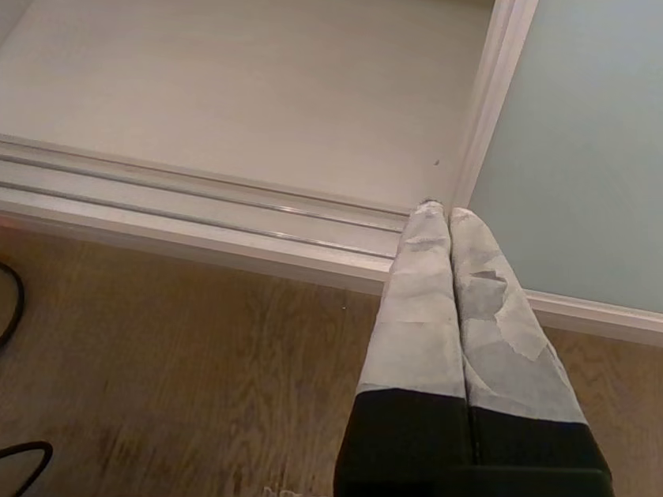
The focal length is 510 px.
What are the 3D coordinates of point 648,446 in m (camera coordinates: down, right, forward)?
(0.260, 0.413, 0.613)

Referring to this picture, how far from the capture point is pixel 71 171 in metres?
0.749

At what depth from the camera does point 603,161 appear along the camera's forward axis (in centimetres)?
38.1

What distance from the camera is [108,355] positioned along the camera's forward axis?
0.707 m

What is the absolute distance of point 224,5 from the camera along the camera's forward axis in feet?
2.827

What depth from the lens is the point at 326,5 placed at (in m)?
0.853

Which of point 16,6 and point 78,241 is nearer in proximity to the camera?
point 78,241

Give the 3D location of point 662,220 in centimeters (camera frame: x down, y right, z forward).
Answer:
(-2.6, 30.3, 43.0)

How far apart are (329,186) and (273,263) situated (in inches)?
5.19

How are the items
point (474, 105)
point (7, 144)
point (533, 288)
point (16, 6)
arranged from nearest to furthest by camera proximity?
point (474, 105), point (533, 288), point (7, 144), point (16, 6)

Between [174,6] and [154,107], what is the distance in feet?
0.680

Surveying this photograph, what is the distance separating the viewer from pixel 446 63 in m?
0.790

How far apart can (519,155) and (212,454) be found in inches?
20.06

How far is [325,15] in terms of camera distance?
0.845 m

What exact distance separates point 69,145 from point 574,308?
72.4cm

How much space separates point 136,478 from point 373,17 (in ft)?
2.466

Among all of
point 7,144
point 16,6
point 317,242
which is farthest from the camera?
point 16,6

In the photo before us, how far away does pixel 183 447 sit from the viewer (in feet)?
2.143

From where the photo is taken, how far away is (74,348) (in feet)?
2.344

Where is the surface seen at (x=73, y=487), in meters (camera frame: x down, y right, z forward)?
(0.284, -0.303, 0.642)

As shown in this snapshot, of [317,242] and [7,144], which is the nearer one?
[317,242]

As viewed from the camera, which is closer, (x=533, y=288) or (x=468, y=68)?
(x=533, y=288)

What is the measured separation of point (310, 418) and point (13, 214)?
50.0 cm
